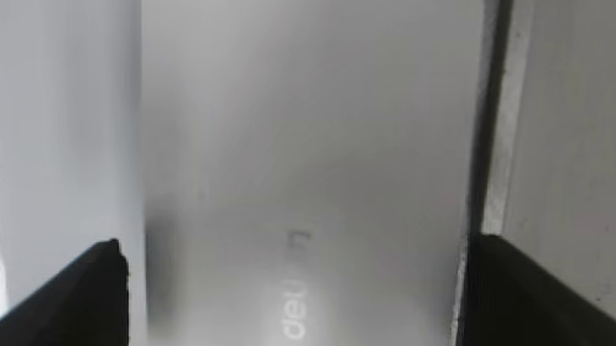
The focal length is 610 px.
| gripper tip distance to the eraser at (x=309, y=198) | 16 mm |
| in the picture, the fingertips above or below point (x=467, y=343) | above |
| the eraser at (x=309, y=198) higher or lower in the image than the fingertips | higher |
